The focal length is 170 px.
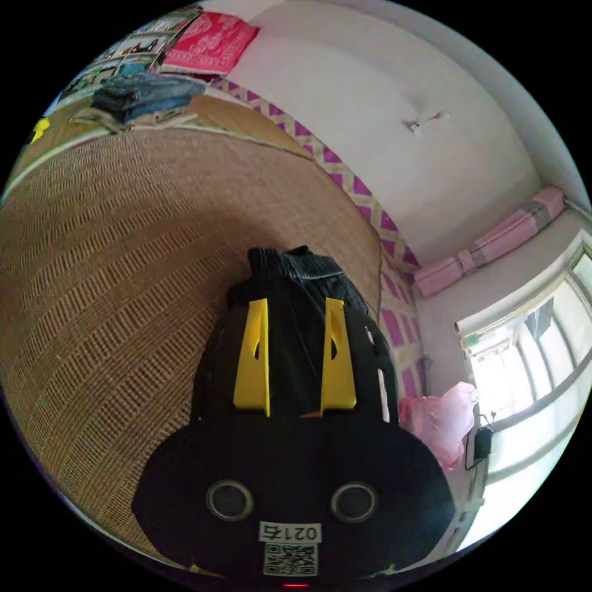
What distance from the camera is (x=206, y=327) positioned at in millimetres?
229

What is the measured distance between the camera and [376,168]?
48.74 inches

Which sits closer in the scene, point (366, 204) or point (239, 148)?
point (239, 148)

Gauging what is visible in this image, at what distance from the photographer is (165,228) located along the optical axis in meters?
0.236

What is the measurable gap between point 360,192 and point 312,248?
1.360 m

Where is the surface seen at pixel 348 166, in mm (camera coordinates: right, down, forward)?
(488, -1263, 1319)

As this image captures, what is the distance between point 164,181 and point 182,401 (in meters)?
0.419

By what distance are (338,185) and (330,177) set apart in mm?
112

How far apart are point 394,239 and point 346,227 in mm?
987

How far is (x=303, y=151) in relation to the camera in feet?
3.970

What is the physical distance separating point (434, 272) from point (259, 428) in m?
1.756

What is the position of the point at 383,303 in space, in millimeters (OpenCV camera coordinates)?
(409, 10, 768)

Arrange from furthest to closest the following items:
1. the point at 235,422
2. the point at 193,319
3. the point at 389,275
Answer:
the point at 389,275 → the point at 193,319 → the point at 235,422

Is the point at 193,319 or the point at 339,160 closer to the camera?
the point at 193,319

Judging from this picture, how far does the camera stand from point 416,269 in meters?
1.608

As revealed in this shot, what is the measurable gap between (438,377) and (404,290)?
74.6 cm

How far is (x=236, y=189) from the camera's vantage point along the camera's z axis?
40.5 cm

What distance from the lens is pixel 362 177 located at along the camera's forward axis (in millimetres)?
1331

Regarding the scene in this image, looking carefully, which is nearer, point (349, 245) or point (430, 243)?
point (349, 245)

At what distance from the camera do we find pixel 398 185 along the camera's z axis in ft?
4.093

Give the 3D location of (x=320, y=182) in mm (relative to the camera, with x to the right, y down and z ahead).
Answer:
(164, -812, 1029)

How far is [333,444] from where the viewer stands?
42 millimetres

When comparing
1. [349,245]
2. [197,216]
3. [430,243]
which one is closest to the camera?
[197,216]
